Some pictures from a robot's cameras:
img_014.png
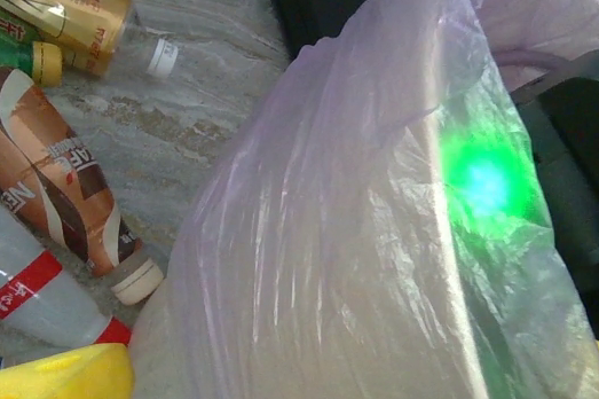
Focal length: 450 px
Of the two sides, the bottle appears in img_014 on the left.
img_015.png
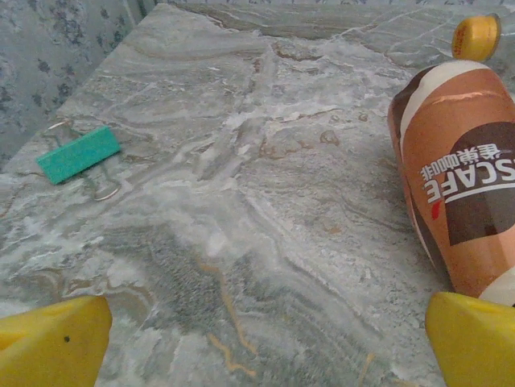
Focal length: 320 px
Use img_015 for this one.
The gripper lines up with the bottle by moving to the right.
